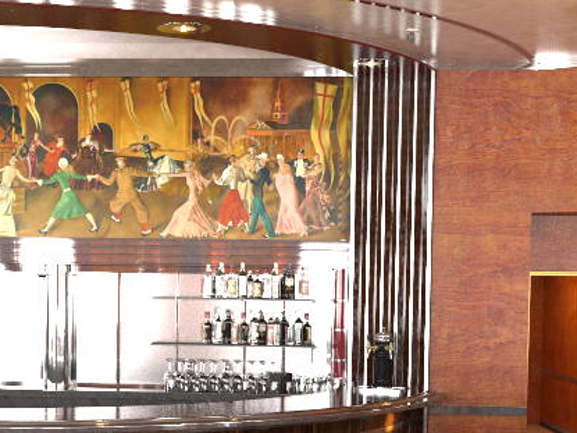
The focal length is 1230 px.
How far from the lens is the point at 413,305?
32.6 ft

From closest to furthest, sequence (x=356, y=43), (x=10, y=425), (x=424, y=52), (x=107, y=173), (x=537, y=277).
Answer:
(x=10, y=425) → (x=356, y=43) → (x=424, y=52) → (x=107, y=173) → (x=537, y=277)

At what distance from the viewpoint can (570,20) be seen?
8.41 meters

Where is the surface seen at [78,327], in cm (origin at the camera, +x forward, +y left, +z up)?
(1029, 177, -93)

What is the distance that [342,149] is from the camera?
1025cm

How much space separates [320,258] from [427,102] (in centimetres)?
148

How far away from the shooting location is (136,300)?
10328mm

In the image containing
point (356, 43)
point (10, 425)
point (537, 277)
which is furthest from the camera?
point (537, 277)

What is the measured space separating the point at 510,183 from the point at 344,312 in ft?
5.41

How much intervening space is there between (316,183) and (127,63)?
1.83 meters

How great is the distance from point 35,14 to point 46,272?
2983mm

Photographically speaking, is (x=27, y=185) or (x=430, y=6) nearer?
(x=430, y=6)

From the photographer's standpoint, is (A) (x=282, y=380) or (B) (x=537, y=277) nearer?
(A) (x=282, y=380)

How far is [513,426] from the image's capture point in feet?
32.5

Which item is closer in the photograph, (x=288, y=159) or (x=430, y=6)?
(x=430, y=6)

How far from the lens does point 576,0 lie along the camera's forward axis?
25.7 feet

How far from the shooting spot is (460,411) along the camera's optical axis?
989 cm

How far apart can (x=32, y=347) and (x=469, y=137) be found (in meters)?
3.96

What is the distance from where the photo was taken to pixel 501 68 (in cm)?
1003

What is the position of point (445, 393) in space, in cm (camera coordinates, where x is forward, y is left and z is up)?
(986, -123, -140)

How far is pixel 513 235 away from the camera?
9.98 m

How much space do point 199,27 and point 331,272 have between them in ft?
9.65

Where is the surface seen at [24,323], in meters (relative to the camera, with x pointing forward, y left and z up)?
(10.28, 2.24, -0.90)
